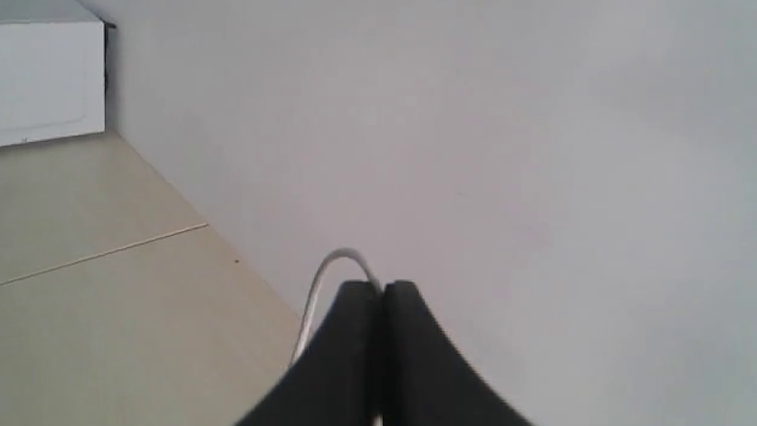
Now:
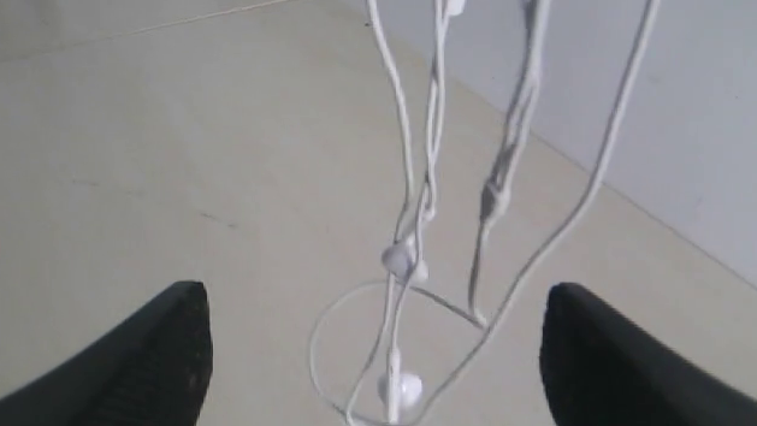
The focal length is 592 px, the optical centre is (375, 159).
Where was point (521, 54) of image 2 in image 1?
hidden
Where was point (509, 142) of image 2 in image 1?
hidden
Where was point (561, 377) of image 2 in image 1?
on the gripper
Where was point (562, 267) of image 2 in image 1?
out of view
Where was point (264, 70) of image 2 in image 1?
[142, 314]
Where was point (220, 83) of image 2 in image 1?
[103, 330]
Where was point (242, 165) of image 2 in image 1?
[114, 420]
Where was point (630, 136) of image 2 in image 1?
hidden
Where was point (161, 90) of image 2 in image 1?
[50, 340]
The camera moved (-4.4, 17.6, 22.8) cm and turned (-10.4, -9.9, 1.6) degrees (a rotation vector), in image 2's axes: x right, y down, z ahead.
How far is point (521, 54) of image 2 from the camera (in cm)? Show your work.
Match in image 1: hidden, so can't triangulate
Depth by eye ~ 63.4 cm
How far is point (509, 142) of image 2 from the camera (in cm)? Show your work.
Match in image 1: hidden, so can't triangulate
Depth by eye ~ 64.3 cm
